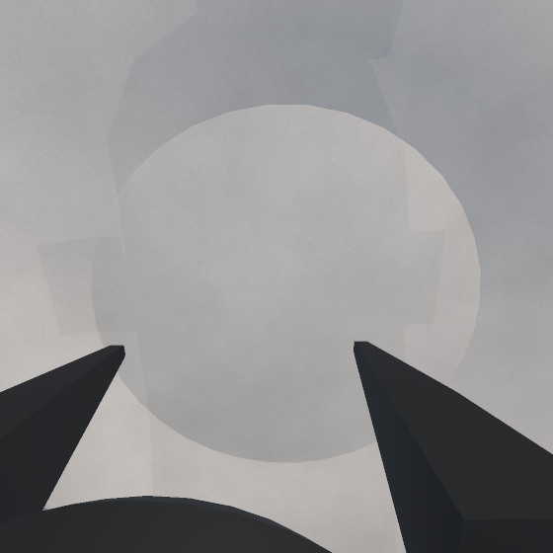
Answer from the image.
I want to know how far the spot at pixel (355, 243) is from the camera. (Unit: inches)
The spot at pixel (355, 243) appears at a camera distance of 5.4 in.
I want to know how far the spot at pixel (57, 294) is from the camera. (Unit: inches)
The spot at pixel (57, 294) appears at a camera distance of 5.6 in.
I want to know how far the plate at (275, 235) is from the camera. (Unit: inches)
The plate at (275, 235) appears at a camera distance of 5.4 in.
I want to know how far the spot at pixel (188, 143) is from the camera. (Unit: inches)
The spot at pixel (188, 143) appears at a camera distance of 5.0 in.
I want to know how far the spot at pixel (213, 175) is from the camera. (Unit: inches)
The spot at pixel (213, 175) appears at a camera distance of 5.1 in.
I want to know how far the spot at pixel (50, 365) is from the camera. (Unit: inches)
The spot at pixel (50, 365) appears at a camera distance of 5.9 in.
